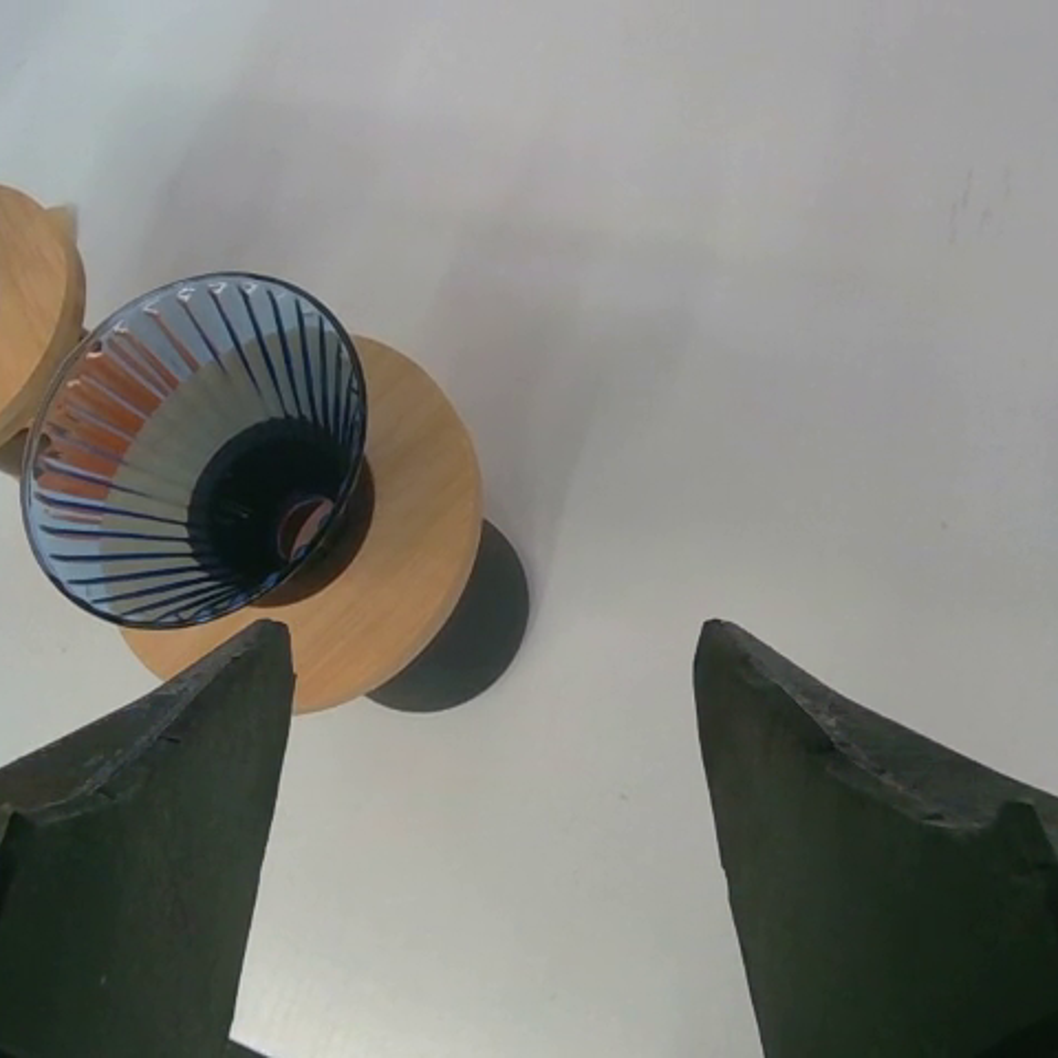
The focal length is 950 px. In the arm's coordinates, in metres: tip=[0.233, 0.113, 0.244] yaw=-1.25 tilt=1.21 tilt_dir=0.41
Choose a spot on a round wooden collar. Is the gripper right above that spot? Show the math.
Round wooden collar: at (362, 627)
Where the gripper would land: (643, 754)
Gap right in the picture: about -0.063 m
Gap up in the picture: about 0.026 m
Picture right, in the arm's axes = (cos(yaw), sin(yaw)) = (cos(-1.25), sin(-1.25)) = (0.315, -0.949)
Picture up, in the arm's axes = (-sin(yaw), cos(yaw)) = (0.949, 0.315)
Move = gap right * picture right + gap up * picture up = -0.063 * (0.315, -0.949) + 0.026 * (0.949, 0.315) = (0.005, 0.068) m
Goal = tip + move = (0.233, 0.113) + (0.005, 0.068) = (0.238, 0.181) m
Length of the move = sqrt(0.005^2 + 0.068^2) = 0.068 m
Lined up (within 0.02 m)? 0.068 >= 0.02, so no
